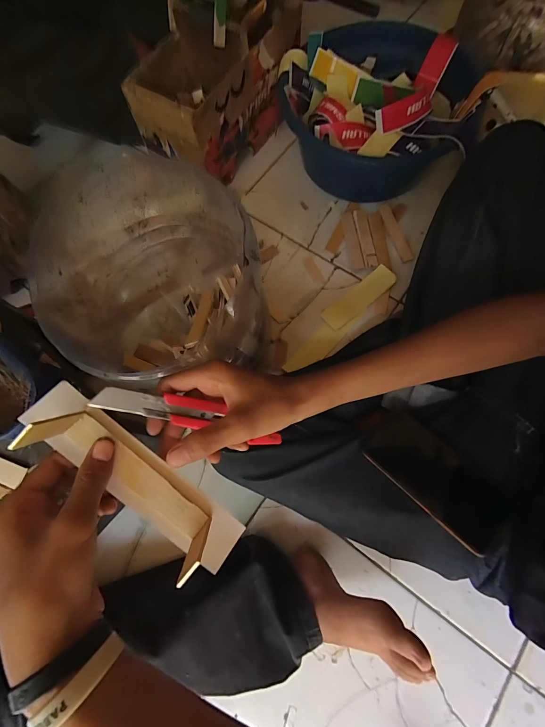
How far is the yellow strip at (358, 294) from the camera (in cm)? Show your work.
Endpoints: (327, 325), (392, 272)
Actual size: about 15.7 cm
Size in the image = sqrt((392 - 327)^2 + (325 - 272)^2) = 84 px
Focal length: about 320 px
Distance from the camera = focal length * actual size / size in the image = 320 * 15.7 / 84 = 59.8 cm
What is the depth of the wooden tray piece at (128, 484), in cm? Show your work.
Endpoints: (28, 408), (221, 567)
Actual size: about 19.9 cm
Size in the image = sqrt((221 - 28)^2 + (567 - 408)^2) = 250 px
Distance from the camera = focal length * actual size / size in the image = 320 * 19.9 / 250 = 25.5 cm
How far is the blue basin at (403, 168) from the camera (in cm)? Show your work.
Endpoints: (281, 109), (483, 109)
Actual size: about 40.7 cm
Size in the image = 483 - 281 = 202 px
Distance from the camera = focal length * actual size / size in the image = 320 * 40.7 / 202 = 64.5 cm
